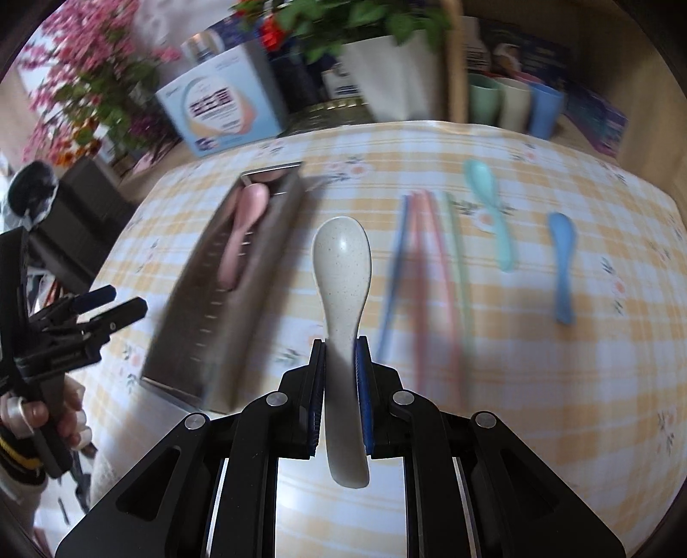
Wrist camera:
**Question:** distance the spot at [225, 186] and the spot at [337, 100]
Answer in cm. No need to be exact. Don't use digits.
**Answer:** Thirty-nine centimetres.

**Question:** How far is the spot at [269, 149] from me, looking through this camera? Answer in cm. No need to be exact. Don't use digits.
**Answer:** Forty-three centimetres.

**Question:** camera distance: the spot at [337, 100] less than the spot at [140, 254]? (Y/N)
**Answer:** N.

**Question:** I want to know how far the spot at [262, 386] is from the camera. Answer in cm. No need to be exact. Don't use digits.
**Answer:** Twenty-one centimetres.

